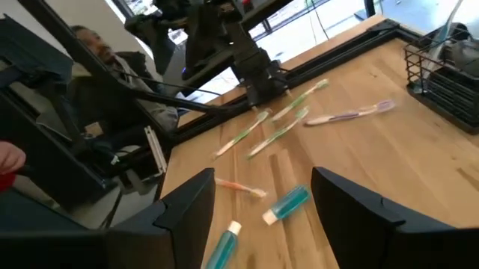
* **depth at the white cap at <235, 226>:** 44.1 cm.
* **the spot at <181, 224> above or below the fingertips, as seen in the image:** Below.
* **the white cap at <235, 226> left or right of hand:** Left.
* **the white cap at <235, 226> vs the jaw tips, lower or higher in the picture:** Lower.
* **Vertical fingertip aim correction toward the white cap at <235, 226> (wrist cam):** Down.
